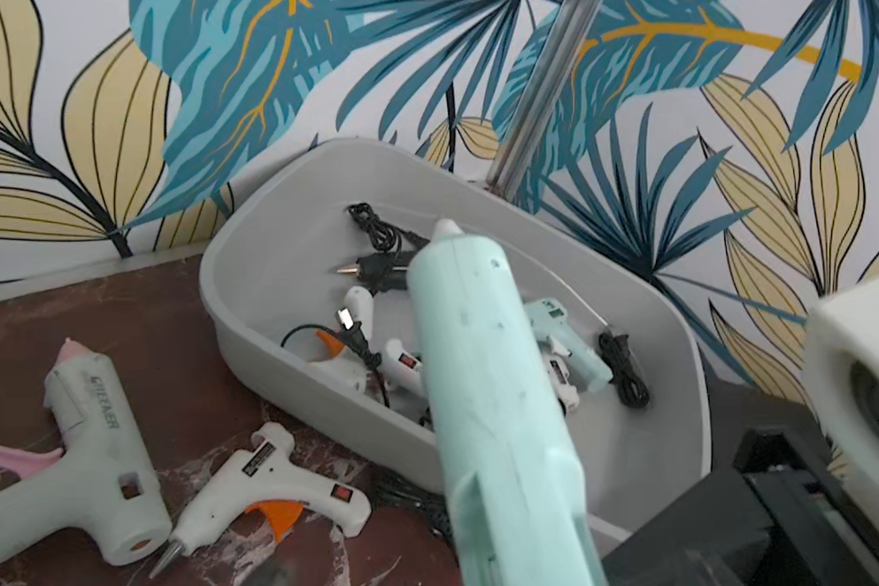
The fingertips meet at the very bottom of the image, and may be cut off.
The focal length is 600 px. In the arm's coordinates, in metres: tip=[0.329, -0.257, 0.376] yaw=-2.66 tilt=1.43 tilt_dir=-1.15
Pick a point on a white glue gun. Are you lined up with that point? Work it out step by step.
White glue gun: at (88, 487)
Where the gripper would land if lowered straight down: (485, 583)
Offset right in the picture ≈ -0.136 m
Offset up in the picture ≈ 0.173 m
Picture right, in the arm's axes = (cos(yaw), sin(yaw)) = (cos(-2.66), sin(-2.66)) = (-0.886, -0.463)
Picture up, in the arm's axes = (-sin(yaw), cos(yaw)) = (0.463, -0.886)
Move = offset right × picture right + offset up × picture up = -0.136 × (-0.886, -0.463) + 0.173 × (0.463, -0.886) = (0.201, -0.090) m
Target = tip + move = (0.329, -0.257) + (0.201, -0.090) = (0.530, -0.347) m
Length of the move = √(0.201² + (-0.090)²) = 0.220 m
Lined up (within 0.02 m)? 0.220 ≥ 0.02, so no
